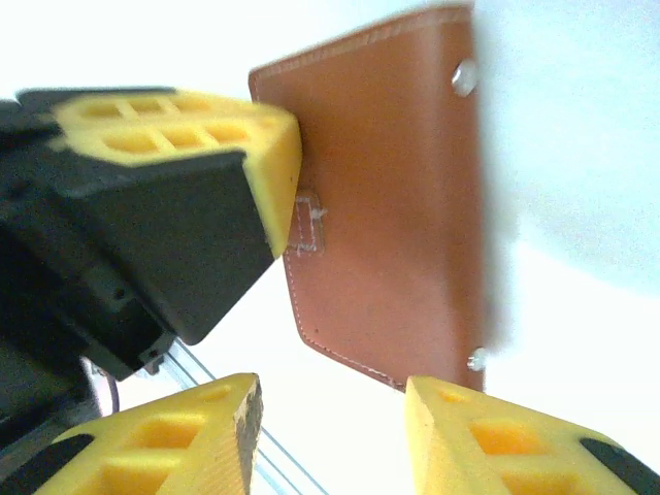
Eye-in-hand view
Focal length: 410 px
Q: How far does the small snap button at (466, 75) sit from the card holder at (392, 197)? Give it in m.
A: ~0.034 meters
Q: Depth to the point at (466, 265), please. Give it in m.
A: ~0.107 meters
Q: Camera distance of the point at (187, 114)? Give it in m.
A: ~0.108 meters
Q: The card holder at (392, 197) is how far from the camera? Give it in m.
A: ~0.110 meters
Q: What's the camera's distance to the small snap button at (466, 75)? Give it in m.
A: ~0.093 meters
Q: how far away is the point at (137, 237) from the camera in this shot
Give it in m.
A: ~0.085 meters
